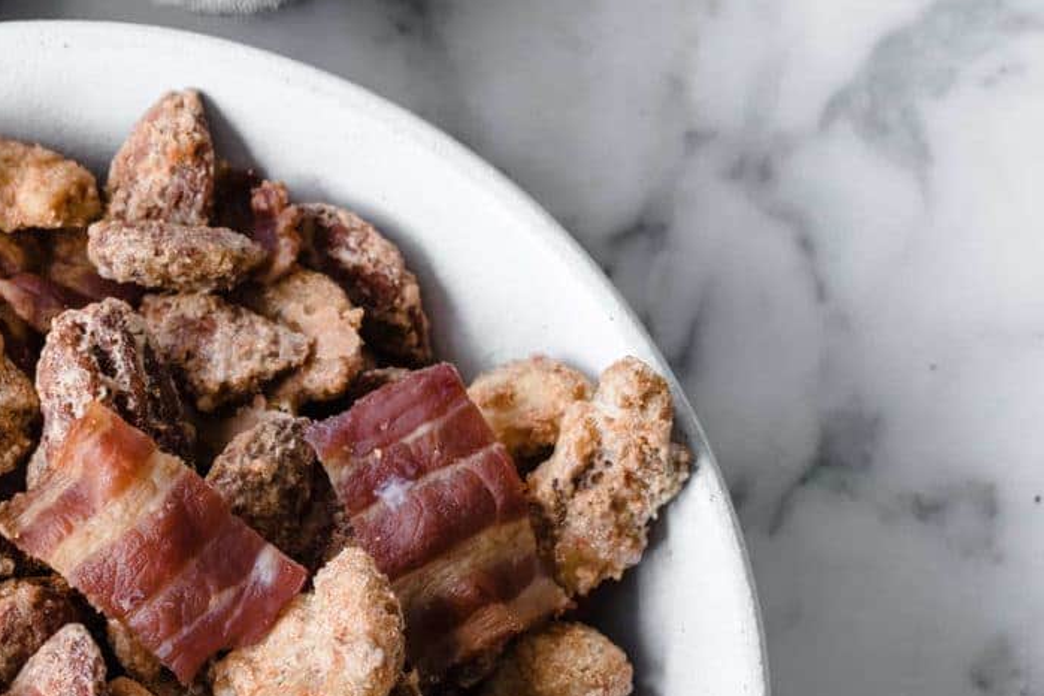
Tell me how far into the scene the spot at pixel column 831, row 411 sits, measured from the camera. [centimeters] 52.8
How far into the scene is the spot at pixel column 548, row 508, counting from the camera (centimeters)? 45.4
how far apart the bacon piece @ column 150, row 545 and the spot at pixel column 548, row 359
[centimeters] 6.6
